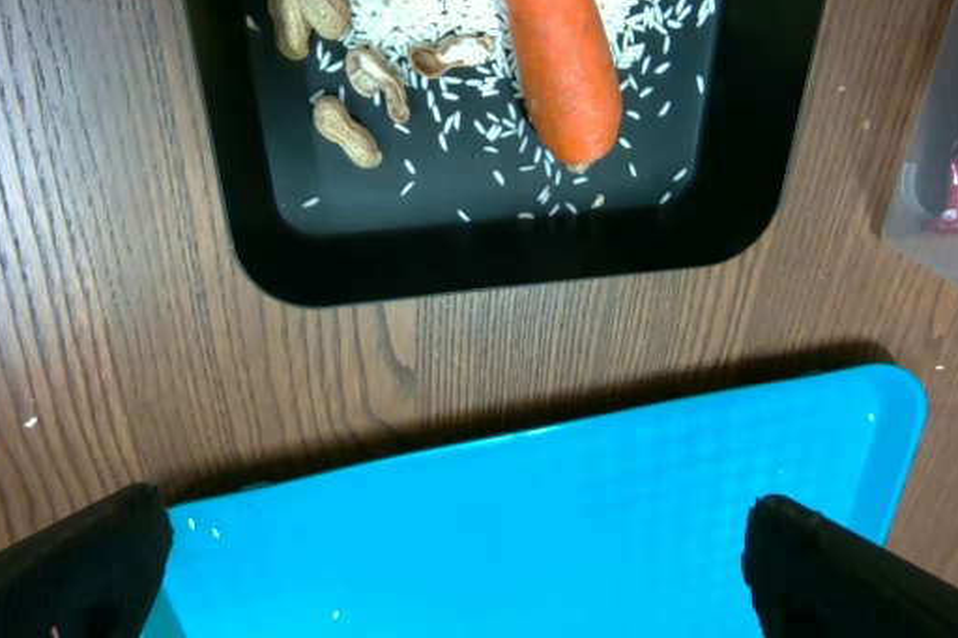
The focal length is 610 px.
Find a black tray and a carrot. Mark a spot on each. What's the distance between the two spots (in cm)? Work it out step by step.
Black tray: pixel (384, 246), depth ≈ 22.9 cm
Carrot: pixel (562, 45), depth ≈ 18.6 cm
Difference across the image ≈ 8.3 cm
Depth difference = 22.9 − 18.6 = 4.3 cm
Total distance = √(difference across the image² + depth difference²) = √(8.3² + 4.3²) = 9.3 cm
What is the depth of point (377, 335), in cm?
25.3
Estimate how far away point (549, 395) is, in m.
0.285
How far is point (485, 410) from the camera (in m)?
0.282
